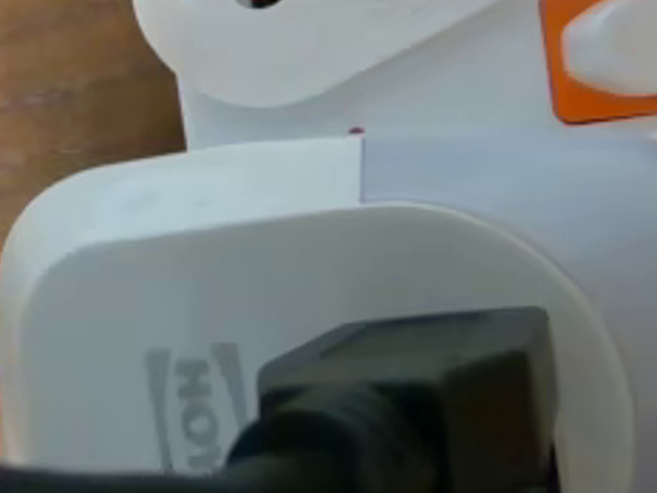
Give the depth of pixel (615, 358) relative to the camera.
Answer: roughly 7.3 centimetres
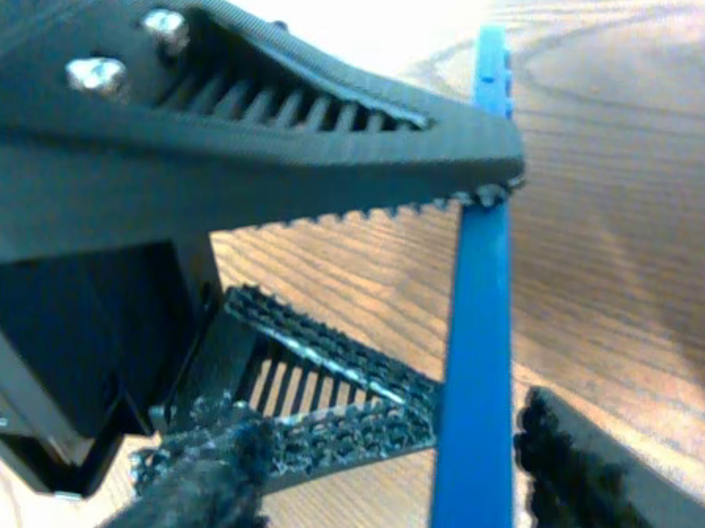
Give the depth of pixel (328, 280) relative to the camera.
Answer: roughly 35.4 centimetres
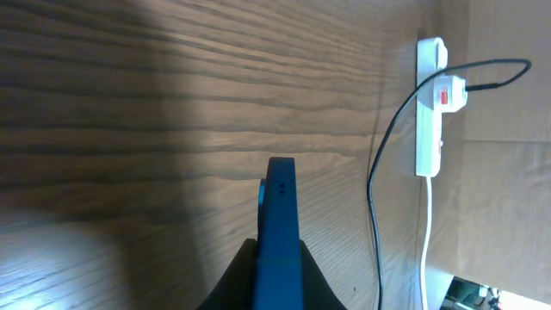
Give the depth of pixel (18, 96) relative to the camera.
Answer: roughly 9.4 centimetres
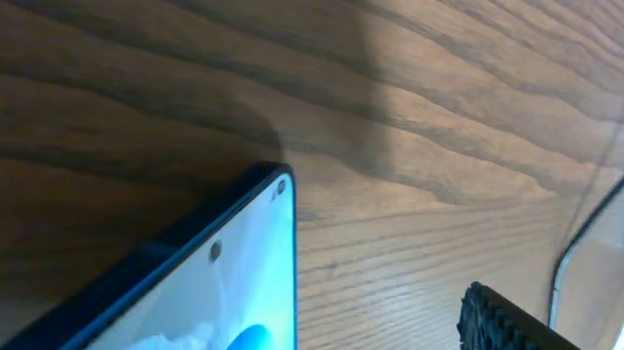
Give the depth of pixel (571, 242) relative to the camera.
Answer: roughly 27.0 centimetres
